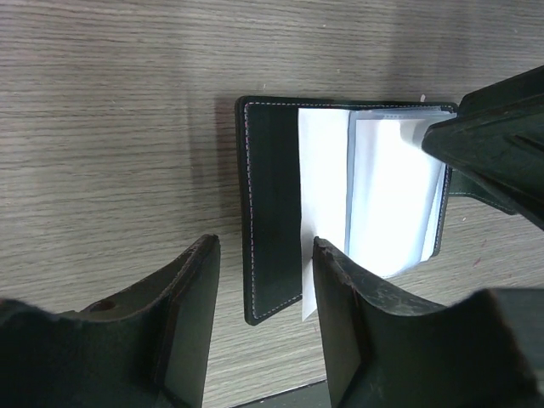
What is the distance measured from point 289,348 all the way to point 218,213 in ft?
0.340

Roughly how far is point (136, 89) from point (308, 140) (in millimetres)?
81

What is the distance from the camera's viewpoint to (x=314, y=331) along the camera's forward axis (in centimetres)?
21.9

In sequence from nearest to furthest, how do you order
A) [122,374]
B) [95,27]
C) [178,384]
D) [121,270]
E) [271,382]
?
[122,374], [178,384], [95,27], [121,270], [271,382]

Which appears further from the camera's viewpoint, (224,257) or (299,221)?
(224,257)

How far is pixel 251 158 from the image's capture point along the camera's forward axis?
5.42 inches

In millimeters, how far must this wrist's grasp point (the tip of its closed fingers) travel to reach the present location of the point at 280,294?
27

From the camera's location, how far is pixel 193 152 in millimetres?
164

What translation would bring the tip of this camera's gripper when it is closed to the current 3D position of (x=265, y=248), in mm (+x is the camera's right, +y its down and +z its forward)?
(0, 1, 0)

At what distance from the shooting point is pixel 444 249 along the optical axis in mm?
242

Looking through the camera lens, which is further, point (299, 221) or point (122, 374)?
point (299, 221)

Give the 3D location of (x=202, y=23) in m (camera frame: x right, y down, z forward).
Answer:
(-0.032, -0.083, 0.151)

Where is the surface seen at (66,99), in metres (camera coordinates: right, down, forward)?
(-0.088, -0.046, 0.141)

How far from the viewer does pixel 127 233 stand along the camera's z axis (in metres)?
0.163

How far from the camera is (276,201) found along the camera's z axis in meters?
0.148

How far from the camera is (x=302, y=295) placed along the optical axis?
16.8 cm

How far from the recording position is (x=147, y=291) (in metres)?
0.084

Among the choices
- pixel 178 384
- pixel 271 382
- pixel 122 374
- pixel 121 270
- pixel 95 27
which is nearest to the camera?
pixel 122 374

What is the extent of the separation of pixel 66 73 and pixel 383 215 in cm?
17.0

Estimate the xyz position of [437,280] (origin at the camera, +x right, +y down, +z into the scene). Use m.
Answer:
(0.123, 0.055, 0.247)

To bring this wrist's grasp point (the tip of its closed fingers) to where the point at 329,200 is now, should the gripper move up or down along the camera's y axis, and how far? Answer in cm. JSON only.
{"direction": "up", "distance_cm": 2.1}

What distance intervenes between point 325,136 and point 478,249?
0.175 metres

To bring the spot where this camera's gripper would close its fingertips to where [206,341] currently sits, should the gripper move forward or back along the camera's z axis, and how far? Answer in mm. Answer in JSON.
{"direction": "back", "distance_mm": 31}

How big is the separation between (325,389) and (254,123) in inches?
7.78

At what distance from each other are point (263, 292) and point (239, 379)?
89mm

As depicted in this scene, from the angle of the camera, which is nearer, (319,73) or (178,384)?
(178,384)

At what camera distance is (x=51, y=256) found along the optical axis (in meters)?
0.154
